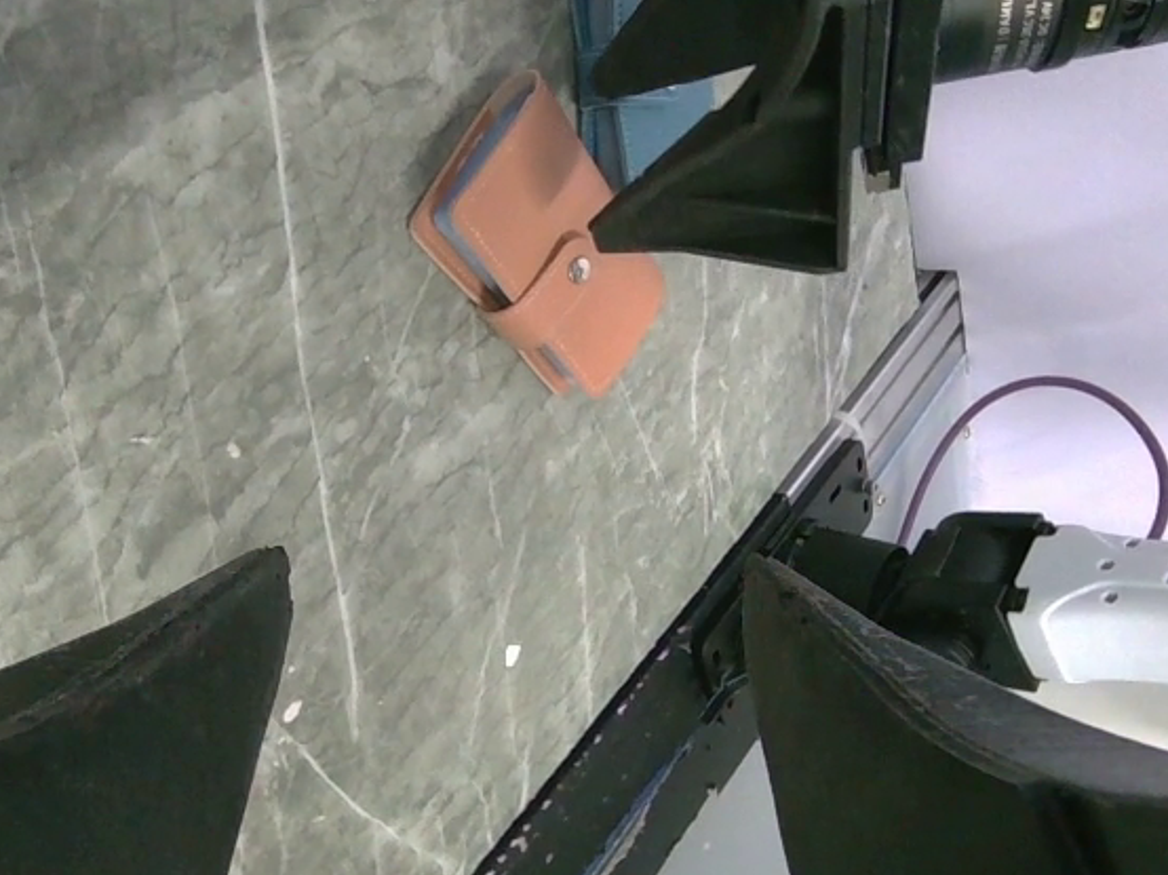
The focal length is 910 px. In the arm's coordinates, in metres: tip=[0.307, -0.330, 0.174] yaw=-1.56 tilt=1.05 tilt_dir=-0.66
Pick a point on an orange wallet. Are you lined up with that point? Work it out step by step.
Orange wallet: at (568, 300)
Spot straight below the gripper: (112, 469)
Gap right in the image ≈ 0.153 m
Gap up in the image ≈ 0.052 m
Image right, in the arm's axes = (cos(yaw), sin(yaw)) = (cos(-1.56), sin(-1.56)) = (0.011, -1.000)
Image up, in the arm's axes = (-sin(yaw), cos(yaw)) = (1.000, 0.011)
Move = gap right * image right + gap up * image up = 0.153 * (0.011, -1.000) + 0.052 * (1.000, 0.011) = (0.054, -0.152) m
New position = tip + move = (0.307, -0.330) + (0.054, -0.152) = (0.361, -0.482) m
Distance to move = sqrt(0.054^2 + (-0.152)^2) = 0.161 m
Lined up (within 0.02 m)? 0.161 >= 0.02, so no
